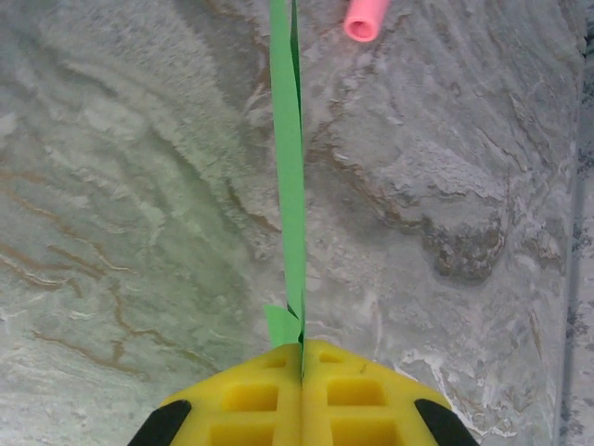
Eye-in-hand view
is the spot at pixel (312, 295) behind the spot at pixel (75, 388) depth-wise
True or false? true
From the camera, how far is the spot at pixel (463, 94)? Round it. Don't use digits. thirty centimetres
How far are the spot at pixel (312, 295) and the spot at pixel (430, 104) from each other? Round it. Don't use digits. eighteen centimetres
